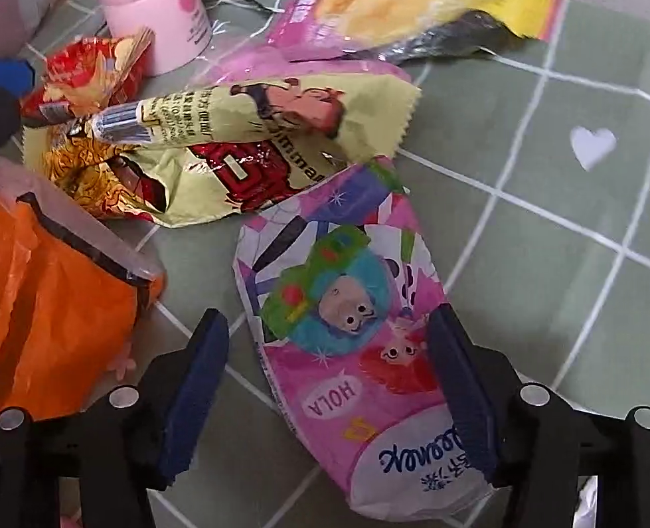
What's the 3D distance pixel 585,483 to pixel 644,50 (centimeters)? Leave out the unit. 14.0
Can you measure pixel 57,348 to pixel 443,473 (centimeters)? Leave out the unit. 10.9
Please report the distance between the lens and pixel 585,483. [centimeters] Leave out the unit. 9.0
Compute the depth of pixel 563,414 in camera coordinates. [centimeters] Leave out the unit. 6.8
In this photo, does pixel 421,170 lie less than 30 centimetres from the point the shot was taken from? yes
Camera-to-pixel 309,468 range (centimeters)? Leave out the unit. 10.8
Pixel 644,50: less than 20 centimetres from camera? yes
